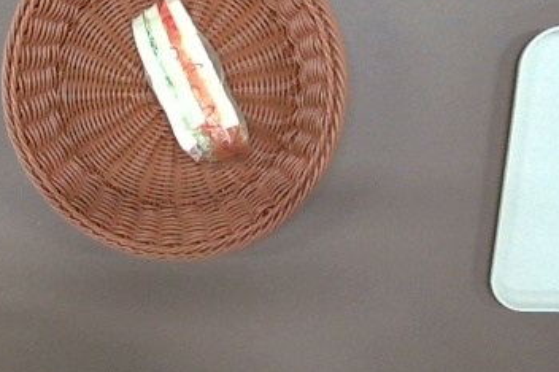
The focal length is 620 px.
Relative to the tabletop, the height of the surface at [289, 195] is 4.9 cm.
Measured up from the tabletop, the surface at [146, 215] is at 2.1 cm.
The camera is 58.0 cm above the tabletop.
